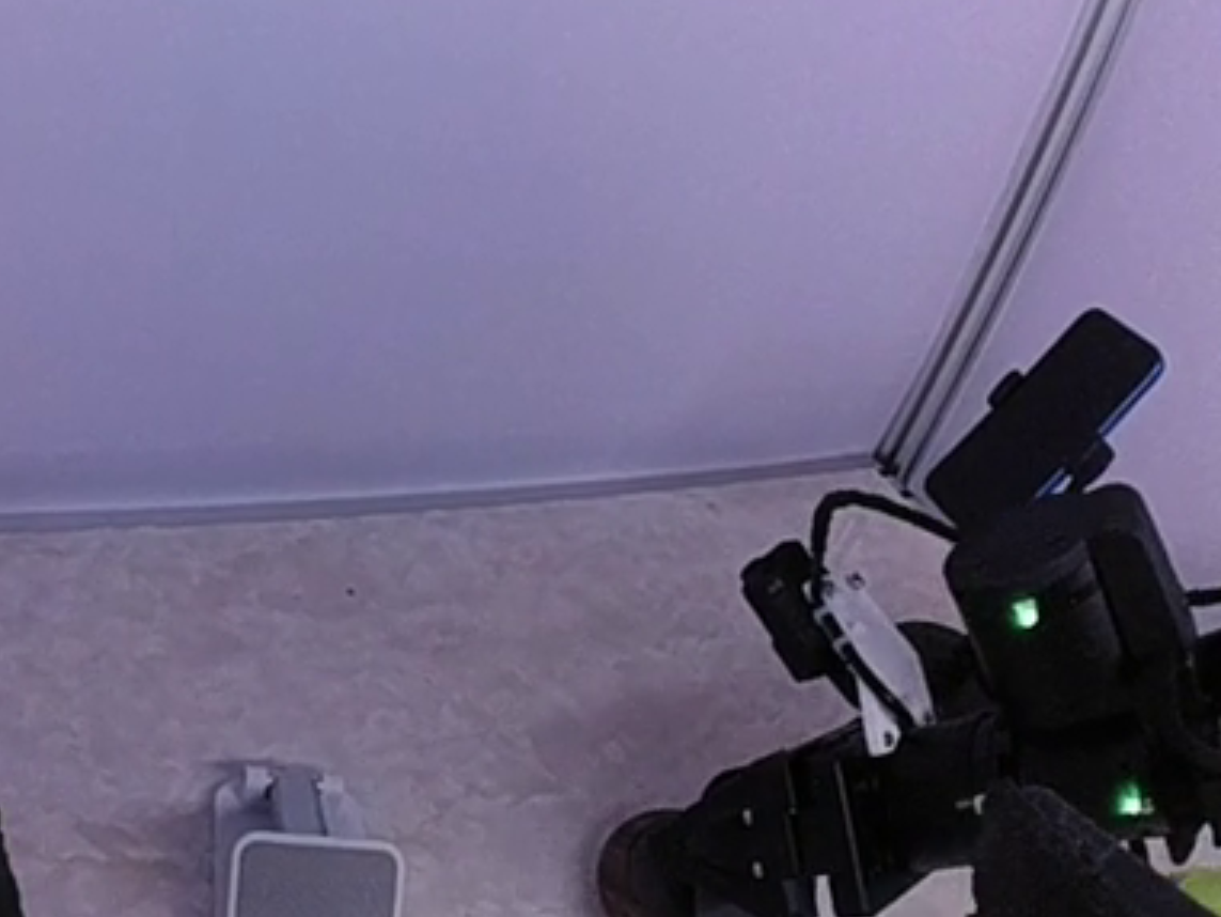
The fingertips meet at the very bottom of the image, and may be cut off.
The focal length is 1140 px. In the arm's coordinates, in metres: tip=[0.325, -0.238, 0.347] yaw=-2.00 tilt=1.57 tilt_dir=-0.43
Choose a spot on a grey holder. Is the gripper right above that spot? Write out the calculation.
Grey holder: at (306, 889)
Where the gripper would land: below the picture
Gap right in the picture ≈ 0.013 m
Gap up in the picture ≈ 0.184 m
Picture right, in the arm's axes = (cos(yaw), sin(yaw)) = (cos(-2.00), sin(-2.00)) = (-0.416, -0.909)
Picture up, in the arm's axes = (-sin(yaw), cos(yaw)) = (0.909, -0.416)
Move = gap right × picture right + gap up × picture up = 0.013 × (-0.416, -0.909) + 0.184 × (0.909, -0.416) = (0.162, -0.088) m
Goal = tip + move = (0.325, -0.238) + (0.162, -0.088) = (0.487, -0.326) m
Distance to move = √(0.162² + (-0.088)²) = 0.184 m
Lined up (within 0.02 m)? 0.184 ≥ 0.02, so no
